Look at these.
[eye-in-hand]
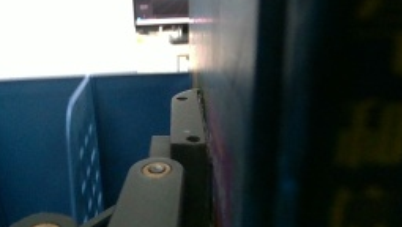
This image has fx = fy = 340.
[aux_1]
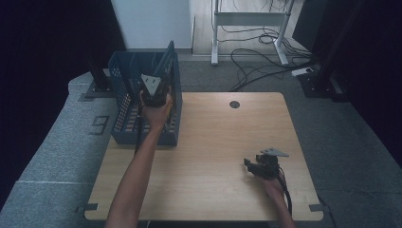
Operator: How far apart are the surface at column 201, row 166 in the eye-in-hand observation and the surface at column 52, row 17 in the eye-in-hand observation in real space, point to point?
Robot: 59.4 inches or so.
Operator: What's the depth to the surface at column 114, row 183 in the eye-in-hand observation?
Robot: Around 10.5 inches.
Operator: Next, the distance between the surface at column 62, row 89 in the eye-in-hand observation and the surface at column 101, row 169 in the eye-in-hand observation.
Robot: I get 2.7 inches.
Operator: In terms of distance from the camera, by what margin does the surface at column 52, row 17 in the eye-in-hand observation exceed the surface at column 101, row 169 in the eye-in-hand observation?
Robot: Something like 45.3 inches.
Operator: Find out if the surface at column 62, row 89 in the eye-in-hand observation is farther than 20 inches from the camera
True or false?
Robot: false
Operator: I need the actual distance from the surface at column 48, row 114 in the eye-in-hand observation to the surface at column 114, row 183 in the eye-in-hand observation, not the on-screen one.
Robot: ~2.9 inches
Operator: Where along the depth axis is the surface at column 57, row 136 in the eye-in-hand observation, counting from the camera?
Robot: I'd say 9.9 inches.
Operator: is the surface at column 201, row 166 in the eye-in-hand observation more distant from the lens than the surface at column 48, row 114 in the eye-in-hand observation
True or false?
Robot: false
